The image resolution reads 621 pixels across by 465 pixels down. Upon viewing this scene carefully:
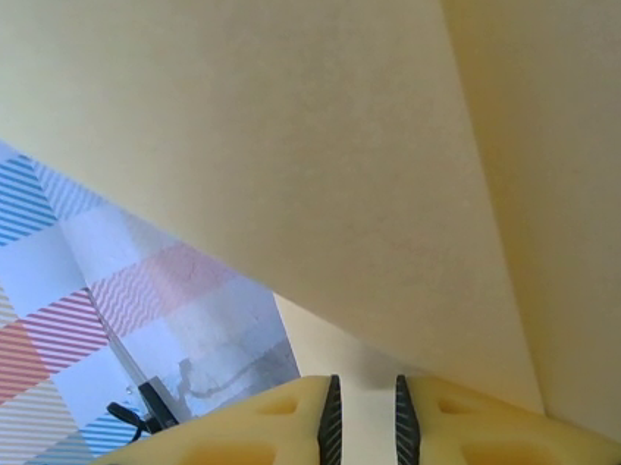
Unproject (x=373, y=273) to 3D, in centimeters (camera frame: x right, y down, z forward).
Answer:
(0.9, 0.6, 8.2)

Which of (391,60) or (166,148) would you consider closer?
(391,60)

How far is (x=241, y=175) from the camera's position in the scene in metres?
0.084

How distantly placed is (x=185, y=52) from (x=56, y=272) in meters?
0.686

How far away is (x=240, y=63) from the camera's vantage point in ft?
0.247

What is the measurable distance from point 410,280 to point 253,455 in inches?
1.16

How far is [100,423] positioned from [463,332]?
2.602ft

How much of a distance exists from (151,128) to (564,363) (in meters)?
0.065

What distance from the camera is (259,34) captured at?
0.072 metres

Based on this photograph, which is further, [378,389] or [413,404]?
[378,389]

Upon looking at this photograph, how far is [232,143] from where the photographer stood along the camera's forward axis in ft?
0.270

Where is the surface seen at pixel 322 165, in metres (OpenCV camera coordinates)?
(0.002, -0.009, 0.077)

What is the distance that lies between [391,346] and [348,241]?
18 millimetres

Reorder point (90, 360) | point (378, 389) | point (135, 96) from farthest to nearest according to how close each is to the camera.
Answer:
point (90, 360), point (378, 389), point (135, 96)

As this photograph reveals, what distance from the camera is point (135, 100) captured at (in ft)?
0.281

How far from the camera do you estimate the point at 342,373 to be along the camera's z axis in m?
0.113

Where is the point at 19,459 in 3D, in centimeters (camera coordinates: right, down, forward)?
(-34.2, 26.8, 73.4)

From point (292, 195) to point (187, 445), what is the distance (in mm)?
34

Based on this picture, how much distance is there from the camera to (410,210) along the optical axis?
0.242 ft

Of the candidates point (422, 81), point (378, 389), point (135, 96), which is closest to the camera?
point (422, 81)

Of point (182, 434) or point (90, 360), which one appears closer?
point (182, 434)

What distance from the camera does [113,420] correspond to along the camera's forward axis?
79.0 centimetres

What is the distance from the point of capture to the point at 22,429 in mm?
728
